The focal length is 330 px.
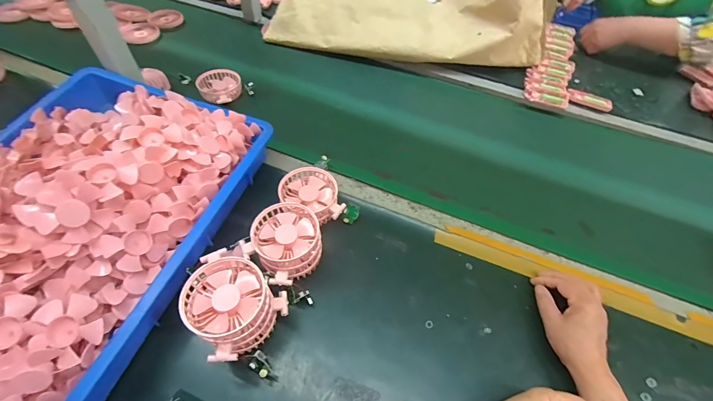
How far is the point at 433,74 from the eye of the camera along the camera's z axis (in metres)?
0.815

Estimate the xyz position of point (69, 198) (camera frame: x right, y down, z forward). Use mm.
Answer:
(-332, -2, 382)

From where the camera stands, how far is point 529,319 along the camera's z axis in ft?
1.499

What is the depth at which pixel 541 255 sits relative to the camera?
51.2 centimetres

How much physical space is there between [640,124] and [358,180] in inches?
25.14

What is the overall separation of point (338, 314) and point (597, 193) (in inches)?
20.42

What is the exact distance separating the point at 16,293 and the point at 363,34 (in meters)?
0.795

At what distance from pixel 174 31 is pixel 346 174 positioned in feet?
2.184

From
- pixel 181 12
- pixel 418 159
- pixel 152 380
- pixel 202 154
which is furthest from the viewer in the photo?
pixel 181 12

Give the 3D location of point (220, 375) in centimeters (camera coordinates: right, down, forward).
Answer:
(-16.9, 21.8, 41.0)

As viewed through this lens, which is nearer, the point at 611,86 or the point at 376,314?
the point at 376,314

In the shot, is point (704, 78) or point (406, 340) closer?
point (406, 340)

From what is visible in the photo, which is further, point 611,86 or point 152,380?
point 611,86

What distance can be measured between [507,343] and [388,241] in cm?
21.1

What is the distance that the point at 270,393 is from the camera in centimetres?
40.3

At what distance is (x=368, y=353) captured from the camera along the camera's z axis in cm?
43.0

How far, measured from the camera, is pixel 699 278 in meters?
0.528

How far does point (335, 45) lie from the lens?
2.728 feet

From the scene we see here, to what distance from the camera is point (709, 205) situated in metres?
0.641

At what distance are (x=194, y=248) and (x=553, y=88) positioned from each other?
0.809 m

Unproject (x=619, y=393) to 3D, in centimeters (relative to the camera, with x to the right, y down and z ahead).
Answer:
(29.3, 21.5, 36.9)

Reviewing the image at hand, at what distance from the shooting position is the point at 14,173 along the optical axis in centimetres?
43.8

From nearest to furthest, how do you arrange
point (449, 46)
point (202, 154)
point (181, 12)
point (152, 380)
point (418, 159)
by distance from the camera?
point (152, 380)
point (202, 154)
point (418, 159)
point (449, 46)
point (181, 12)
